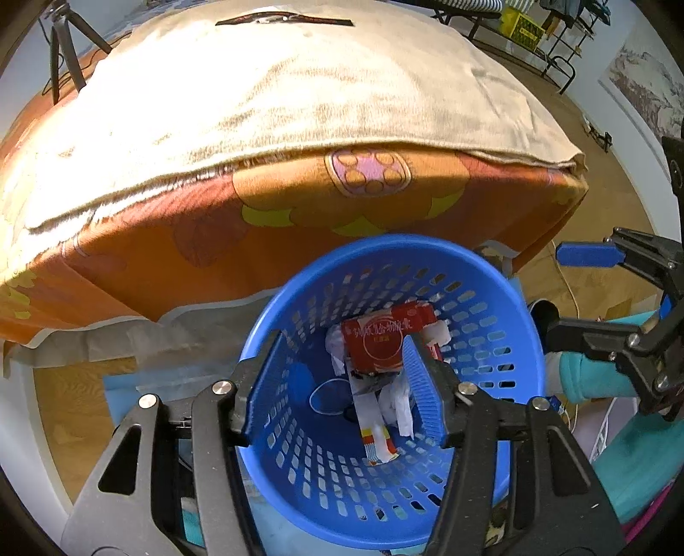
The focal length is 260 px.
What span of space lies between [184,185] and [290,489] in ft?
0.697

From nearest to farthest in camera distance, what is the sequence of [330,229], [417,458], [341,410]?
1. [330,229]
2. [417,458]
3. [341,410]

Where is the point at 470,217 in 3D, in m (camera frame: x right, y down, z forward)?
(0.129, -0.053, 0.239)

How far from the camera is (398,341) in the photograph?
31.2cm

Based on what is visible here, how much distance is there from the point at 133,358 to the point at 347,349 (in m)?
0.377

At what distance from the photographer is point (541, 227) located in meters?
0.322

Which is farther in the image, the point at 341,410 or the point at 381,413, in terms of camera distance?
the point at 341,410

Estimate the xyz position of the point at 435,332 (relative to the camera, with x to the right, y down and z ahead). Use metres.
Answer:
(0.104, 0.070, 0.275)

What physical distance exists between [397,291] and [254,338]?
16.3cm

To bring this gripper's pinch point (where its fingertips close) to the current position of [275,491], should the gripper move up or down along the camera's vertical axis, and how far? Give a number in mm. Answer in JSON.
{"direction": "down", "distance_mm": 105}

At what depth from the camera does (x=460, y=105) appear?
193 millimetres

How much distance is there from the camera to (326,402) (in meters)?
0.357

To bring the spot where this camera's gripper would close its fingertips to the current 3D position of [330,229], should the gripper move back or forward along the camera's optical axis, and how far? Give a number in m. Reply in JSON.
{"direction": "forward", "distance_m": 0.065}

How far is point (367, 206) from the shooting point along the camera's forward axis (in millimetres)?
177

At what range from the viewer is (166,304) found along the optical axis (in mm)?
229

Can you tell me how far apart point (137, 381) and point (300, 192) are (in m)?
0.442

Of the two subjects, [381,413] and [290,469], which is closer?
[290,469]

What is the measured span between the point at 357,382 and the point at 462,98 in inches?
14.79

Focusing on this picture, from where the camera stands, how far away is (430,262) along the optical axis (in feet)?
0.700

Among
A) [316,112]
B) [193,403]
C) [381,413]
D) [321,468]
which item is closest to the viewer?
[193,403]

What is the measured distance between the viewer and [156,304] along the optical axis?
0.717 ft

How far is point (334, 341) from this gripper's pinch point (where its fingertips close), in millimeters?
244

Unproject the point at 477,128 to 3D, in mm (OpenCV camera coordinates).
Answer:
(120, -125, 188)

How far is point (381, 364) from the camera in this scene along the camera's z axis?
1.097 ft

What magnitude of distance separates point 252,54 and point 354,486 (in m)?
0.432

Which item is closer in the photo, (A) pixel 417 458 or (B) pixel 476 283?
(B) pixel 476 283

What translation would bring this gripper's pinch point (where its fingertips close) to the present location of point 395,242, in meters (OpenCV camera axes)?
(0.039, -0.055, 0.061)
